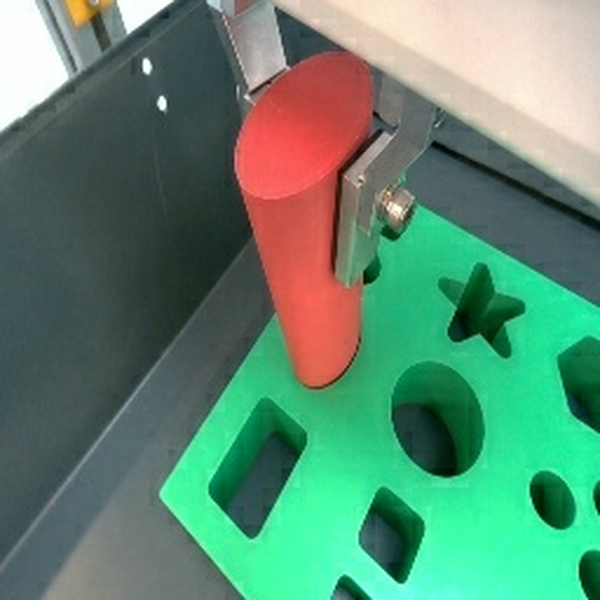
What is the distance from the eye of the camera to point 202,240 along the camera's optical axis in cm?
30.1

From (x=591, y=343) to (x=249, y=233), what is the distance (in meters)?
0.27

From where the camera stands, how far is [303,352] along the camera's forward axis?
0.579 ft

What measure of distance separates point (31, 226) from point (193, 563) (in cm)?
18.1

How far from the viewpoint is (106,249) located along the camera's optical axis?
24.3cm

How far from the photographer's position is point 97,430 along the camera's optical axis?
266 millimetres

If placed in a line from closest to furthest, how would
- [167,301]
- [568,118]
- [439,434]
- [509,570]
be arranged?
[568,118] < [509,570] < [439,434] < [167,301]

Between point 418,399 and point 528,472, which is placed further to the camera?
point 418,399

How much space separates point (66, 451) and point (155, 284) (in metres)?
0.11

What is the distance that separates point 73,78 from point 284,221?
0.17 meters

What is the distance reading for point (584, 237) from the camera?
32.5 centimetres

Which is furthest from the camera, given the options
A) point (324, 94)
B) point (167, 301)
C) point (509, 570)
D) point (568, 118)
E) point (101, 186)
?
point (167, 301)

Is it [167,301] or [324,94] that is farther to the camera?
[167,301]

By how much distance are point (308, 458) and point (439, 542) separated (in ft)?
0.24

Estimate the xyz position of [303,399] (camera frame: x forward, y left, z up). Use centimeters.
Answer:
(22.1, -0.6, -4.5)

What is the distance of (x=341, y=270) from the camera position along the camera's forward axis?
130mm

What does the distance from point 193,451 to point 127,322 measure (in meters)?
0.10

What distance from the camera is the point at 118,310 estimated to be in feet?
0.85

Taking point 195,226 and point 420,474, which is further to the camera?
point 195,226

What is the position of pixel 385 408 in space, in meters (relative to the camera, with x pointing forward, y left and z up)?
(0.216, -0.055, -0.049)

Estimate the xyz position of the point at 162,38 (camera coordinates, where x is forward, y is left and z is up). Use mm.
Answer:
(240, 86, 130)

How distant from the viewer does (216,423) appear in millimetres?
218

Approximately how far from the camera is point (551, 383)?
21.8 cm
